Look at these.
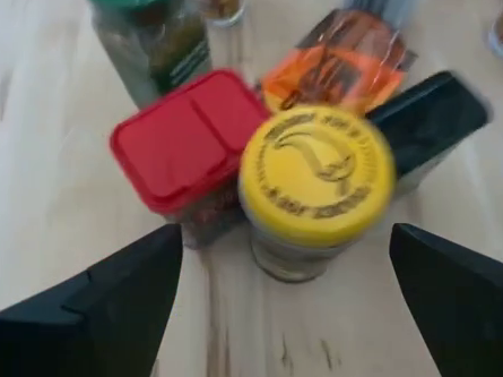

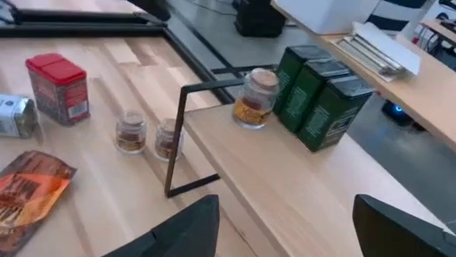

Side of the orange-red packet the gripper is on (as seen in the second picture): right
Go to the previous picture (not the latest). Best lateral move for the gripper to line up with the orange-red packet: right.
